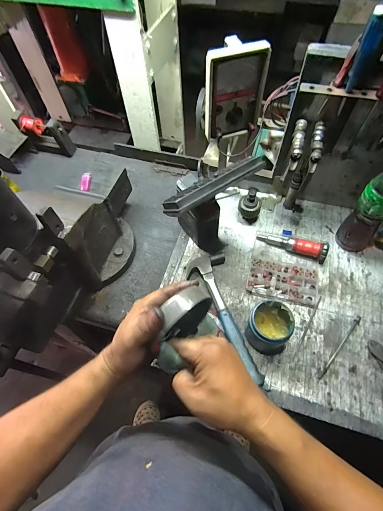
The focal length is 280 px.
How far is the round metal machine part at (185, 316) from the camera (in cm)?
38.9
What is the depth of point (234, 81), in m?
0.56
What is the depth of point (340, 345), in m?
0.63
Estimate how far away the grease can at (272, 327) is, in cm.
61.3
